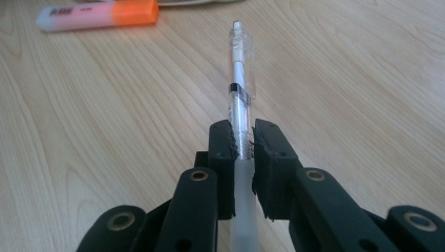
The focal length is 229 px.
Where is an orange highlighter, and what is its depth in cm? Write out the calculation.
Pixel: (97, 15)
Endpoints: (37, 19), (158, 10)
Size in the image = √((158 − 37)² + (19 − 10)²) = 121 px
Real size ≈ 11.9 cm
Distance from the camera = focal length × real size / size in the image = 229 × 11.9 / 121 = 22.5 cm
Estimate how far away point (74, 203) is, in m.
0.149
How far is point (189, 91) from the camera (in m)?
0.179
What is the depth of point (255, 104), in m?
0.169
